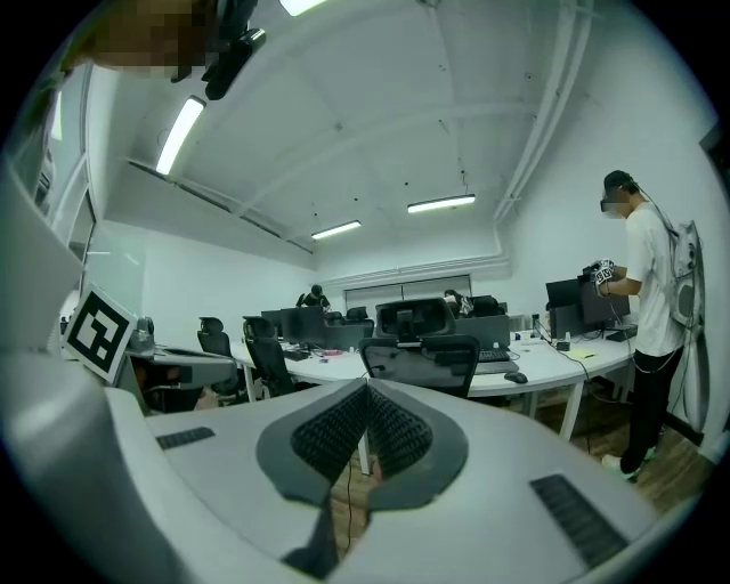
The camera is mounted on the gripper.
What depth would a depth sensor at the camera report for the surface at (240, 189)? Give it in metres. 2.62 m, roughly.
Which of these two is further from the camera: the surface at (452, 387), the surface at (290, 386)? The surface at (290, 386) is further.
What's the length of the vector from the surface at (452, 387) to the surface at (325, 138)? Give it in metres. Estimated: 3.08 m.
